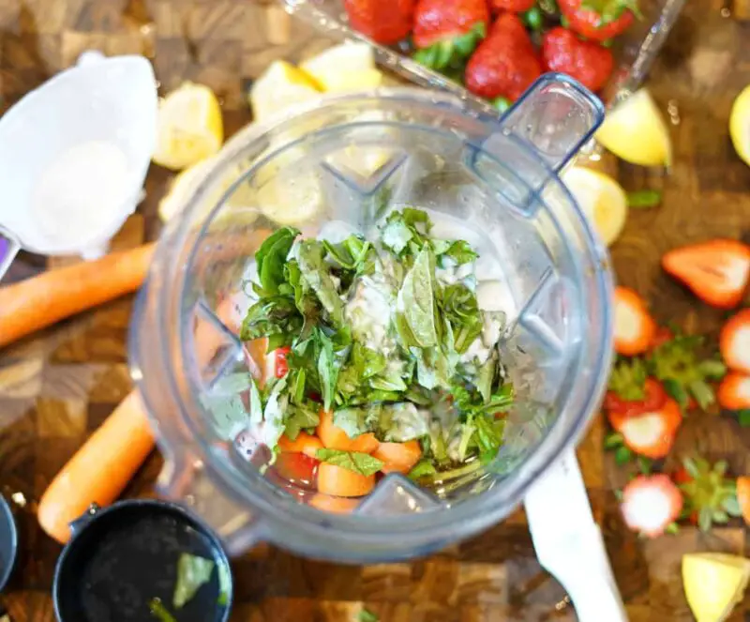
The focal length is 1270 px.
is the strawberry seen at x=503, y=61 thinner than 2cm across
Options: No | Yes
No
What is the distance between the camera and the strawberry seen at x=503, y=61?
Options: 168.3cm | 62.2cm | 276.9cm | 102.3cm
62.2cm
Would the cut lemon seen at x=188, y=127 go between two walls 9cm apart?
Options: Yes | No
Yes
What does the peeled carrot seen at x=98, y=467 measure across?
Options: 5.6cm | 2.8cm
2.8cm
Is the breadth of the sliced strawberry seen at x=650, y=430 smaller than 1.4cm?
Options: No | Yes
No
